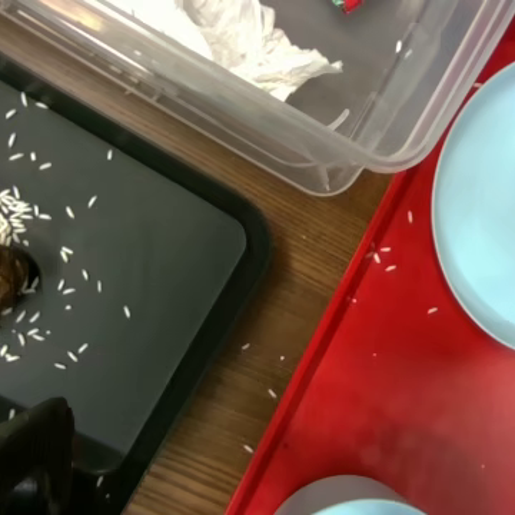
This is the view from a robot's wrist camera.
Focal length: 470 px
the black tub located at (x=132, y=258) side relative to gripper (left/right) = left
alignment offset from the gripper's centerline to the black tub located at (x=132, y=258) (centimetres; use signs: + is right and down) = -9.3, 3.9
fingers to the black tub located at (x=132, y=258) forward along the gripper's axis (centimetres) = 15.7
